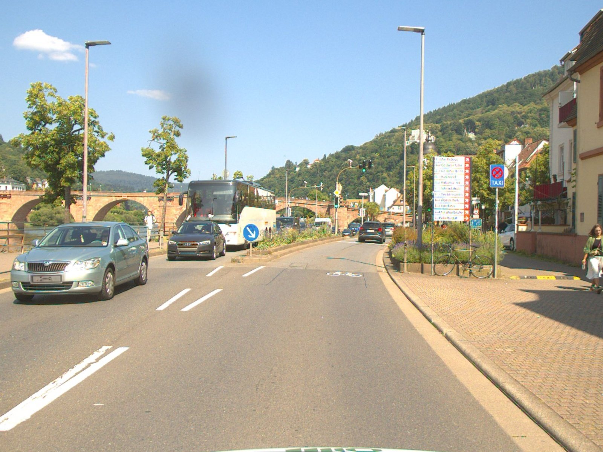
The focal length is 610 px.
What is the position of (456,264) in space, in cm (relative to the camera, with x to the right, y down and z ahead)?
(459, 109, 1805)

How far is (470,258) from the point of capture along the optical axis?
1765 centimetres

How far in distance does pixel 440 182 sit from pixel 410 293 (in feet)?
19.2

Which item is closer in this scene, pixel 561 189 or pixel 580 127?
pixel 580 127

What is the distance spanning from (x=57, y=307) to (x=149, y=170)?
1037 inches

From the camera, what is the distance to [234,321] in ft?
30.2

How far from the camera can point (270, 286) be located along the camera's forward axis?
13747mm

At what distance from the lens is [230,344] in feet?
24.7

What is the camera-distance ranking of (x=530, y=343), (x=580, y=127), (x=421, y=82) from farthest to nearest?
1. (x=580, y=127)
2. (x=421, y=82)
3. (x=530, y=343)

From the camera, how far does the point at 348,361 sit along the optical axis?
21.8ft

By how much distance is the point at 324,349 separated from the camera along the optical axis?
7261mm

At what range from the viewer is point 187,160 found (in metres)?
37.2

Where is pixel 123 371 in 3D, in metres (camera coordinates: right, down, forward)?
(-1.82, 1.42, 6.22)

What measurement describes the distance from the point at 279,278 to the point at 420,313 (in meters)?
6.17

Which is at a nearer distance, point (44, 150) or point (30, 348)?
point (30, 348)

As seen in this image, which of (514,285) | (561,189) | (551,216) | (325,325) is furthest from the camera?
(561,189)

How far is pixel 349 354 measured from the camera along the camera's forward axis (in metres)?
7.00

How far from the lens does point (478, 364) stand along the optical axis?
6577mm

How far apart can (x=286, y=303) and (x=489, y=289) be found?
17.2 feet

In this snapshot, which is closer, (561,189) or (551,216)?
(551,216)

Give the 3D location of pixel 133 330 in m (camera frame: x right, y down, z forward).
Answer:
(-2.30, 1.36, 8.32)

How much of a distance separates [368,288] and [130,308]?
18.6 ft

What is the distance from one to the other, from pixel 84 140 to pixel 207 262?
7.44m
